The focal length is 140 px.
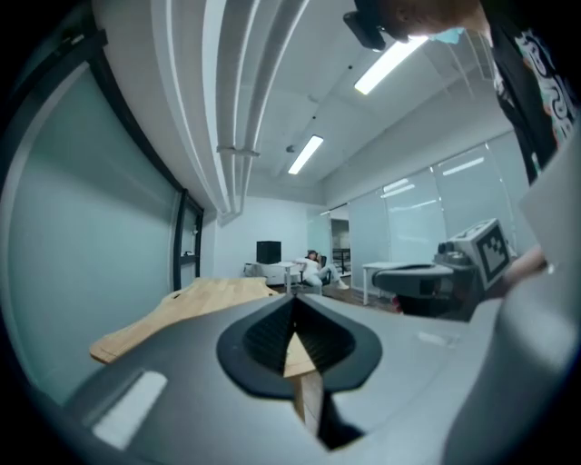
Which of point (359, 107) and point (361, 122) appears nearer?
point (359, 107)

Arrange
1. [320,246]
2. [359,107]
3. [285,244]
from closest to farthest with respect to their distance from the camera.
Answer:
[359,107], [285,244], [320,246]

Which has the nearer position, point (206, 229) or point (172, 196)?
point (172, 196)

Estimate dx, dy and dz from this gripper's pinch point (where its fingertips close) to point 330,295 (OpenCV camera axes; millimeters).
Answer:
(883, 1544, 2807)

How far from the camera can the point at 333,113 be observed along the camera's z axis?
214.0 cm

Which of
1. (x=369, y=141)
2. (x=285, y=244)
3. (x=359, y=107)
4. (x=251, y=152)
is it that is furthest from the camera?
(x=285, y=244)

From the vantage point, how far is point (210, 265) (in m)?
2.270

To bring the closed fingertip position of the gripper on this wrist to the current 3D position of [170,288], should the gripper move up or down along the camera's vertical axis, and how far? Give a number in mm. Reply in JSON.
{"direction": "down", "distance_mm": 665}

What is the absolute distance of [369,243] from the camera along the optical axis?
301.9cm

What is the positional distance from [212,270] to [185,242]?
764mm

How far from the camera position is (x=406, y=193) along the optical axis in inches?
87.49

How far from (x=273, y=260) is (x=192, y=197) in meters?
2.006

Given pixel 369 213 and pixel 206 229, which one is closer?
pixel 206 229

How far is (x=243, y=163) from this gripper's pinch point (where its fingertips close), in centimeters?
165.2

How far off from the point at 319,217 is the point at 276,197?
160.3 centimetres

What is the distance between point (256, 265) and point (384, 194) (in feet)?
11.614

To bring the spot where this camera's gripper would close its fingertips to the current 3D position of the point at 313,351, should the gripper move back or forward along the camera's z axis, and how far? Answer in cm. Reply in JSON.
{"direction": "back", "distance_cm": 3.3}

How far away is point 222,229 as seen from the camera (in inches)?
133.60

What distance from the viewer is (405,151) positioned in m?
2.111

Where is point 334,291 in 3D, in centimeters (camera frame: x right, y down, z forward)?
(107.3, 164.1, 322.4)

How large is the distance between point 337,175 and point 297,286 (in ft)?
12.086

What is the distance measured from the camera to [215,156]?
1327 mm

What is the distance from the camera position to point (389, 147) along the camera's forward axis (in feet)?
7.993

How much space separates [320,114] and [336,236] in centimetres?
366.4

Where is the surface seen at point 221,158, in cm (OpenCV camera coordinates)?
(-75.5, -73.5, 127.8)

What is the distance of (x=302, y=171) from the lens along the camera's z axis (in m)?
4.215

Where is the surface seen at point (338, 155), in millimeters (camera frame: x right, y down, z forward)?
(1266, -1985, 3443)
